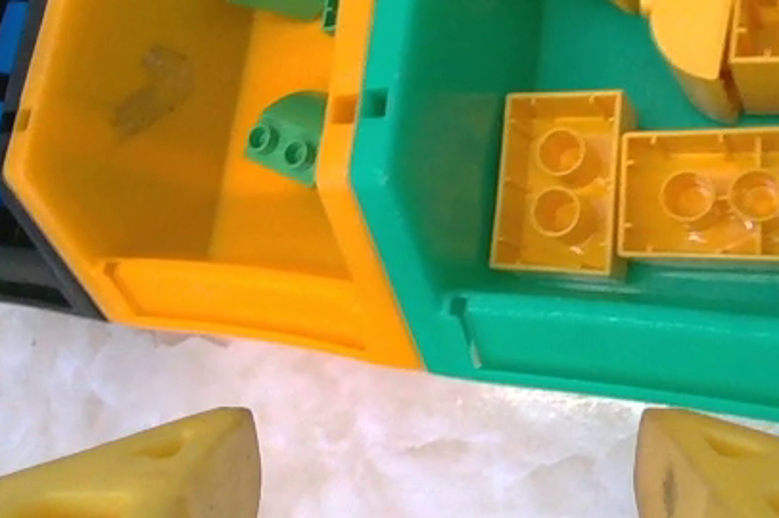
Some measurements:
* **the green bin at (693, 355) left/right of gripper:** Right.
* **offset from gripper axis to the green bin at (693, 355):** 52 mm to the right and 33 mm down.
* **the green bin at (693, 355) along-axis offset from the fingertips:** 56 mm.
